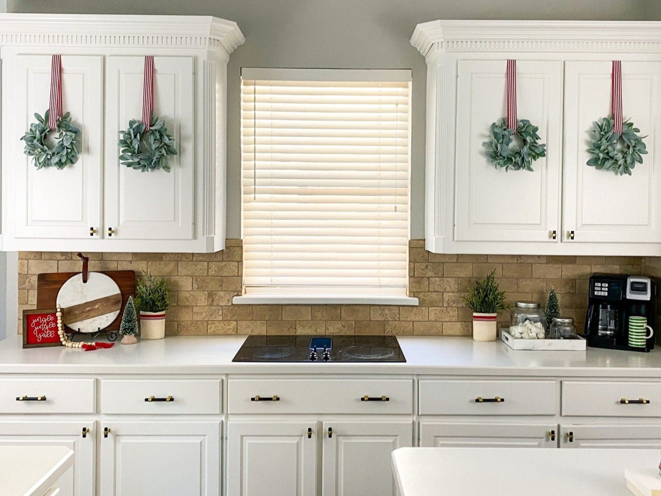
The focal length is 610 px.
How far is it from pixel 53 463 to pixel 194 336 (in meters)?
1.66

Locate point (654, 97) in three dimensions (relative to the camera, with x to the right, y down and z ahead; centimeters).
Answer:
(143, -67, 270)

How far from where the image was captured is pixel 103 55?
271cm

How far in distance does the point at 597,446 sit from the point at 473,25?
184 centimetres

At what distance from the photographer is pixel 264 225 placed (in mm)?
3128

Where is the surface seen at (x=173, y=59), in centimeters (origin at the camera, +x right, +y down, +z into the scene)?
(-69, -82, 270)

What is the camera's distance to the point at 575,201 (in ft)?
8.95

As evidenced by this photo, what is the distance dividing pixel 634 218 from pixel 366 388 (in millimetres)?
1412

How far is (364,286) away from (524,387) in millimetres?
970

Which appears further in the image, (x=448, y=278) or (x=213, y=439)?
(x=448, y=278)

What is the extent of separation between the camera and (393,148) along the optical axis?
3.10 metres

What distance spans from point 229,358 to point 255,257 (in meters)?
0.69

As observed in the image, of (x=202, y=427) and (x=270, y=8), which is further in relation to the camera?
(x=270, y=8)

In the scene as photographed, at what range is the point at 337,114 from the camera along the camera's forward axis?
310cm

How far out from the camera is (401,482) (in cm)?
141

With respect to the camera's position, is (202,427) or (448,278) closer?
(202,427)

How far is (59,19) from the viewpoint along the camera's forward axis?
265 centimetres

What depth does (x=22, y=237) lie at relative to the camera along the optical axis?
2717mm

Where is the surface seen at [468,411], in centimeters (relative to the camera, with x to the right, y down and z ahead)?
(56, 67, 250)

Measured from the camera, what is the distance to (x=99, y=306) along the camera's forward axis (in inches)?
116

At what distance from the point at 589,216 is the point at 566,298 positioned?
53 centimetres
